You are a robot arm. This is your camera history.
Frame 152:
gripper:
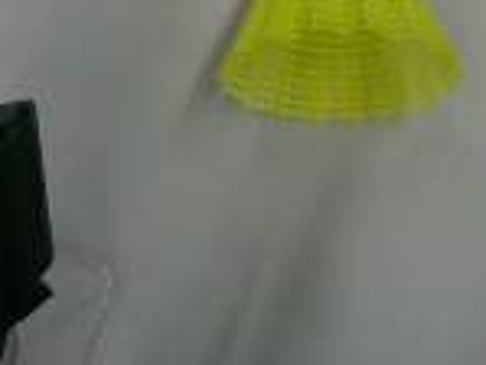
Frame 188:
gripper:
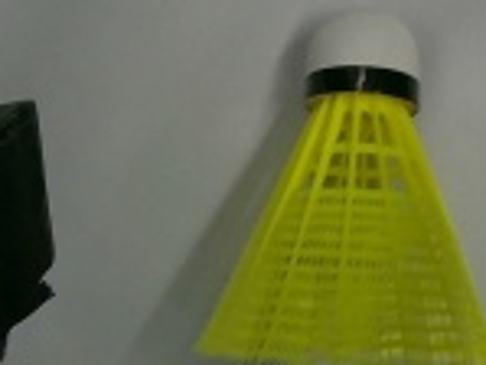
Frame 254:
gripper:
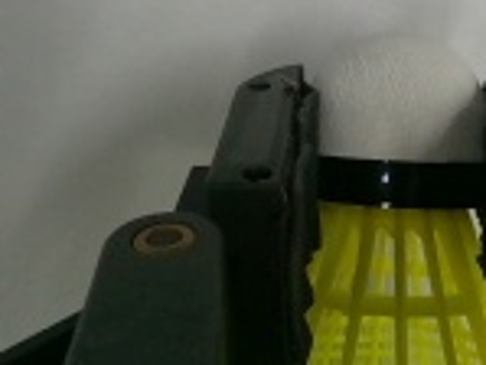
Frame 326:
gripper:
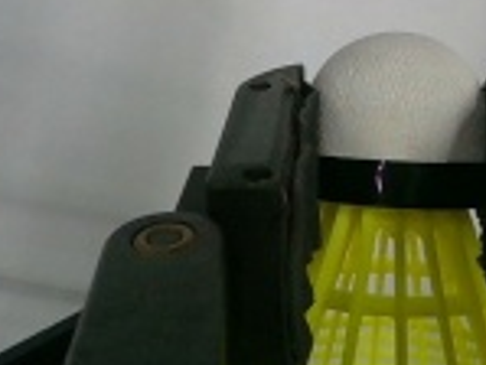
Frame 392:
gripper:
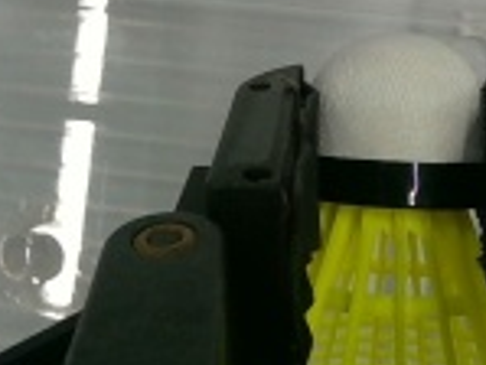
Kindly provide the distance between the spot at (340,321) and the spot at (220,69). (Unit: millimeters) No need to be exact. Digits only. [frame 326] 161
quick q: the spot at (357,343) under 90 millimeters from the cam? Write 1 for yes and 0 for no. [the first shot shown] 0
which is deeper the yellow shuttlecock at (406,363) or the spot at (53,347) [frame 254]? yellow shuttlecock at (406,363)
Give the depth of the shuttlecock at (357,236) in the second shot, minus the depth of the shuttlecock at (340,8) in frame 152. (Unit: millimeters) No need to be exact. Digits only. -28
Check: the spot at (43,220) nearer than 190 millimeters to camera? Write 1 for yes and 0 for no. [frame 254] 1
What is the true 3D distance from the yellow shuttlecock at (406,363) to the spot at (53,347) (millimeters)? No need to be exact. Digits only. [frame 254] 46
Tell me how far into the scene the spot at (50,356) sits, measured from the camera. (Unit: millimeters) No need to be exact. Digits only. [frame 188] 186
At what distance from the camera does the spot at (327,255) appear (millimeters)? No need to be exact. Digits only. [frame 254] 97
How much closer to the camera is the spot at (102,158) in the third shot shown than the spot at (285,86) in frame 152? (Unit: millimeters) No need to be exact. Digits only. 84
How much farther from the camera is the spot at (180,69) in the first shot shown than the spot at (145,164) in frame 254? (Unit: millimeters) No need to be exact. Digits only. 93
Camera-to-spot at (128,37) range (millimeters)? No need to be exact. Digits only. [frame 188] 176
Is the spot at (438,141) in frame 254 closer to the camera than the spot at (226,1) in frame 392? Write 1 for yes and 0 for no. 1
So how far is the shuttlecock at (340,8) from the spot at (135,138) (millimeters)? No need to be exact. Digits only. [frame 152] 81
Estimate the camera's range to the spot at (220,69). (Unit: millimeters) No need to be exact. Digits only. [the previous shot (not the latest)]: 247
